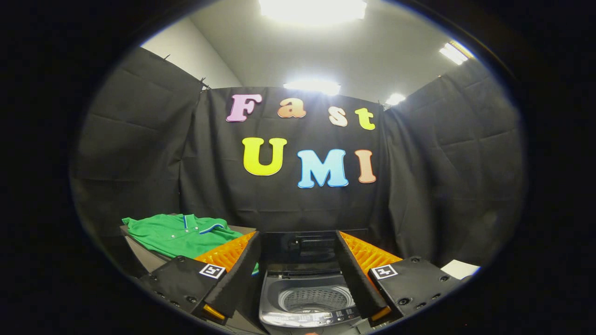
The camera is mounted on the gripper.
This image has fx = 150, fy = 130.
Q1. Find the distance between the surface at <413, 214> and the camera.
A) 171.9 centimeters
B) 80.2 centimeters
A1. B)

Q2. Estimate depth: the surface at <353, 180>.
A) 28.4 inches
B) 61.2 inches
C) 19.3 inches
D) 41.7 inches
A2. D)

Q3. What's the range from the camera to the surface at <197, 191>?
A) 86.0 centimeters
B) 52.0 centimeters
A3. A)

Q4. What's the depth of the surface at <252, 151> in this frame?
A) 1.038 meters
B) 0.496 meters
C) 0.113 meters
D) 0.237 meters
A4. A)

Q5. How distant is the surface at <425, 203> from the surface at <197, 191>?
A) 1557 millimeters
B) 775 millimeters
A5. A)

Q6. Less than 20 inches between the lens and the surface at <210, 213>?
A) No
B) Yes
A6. A)

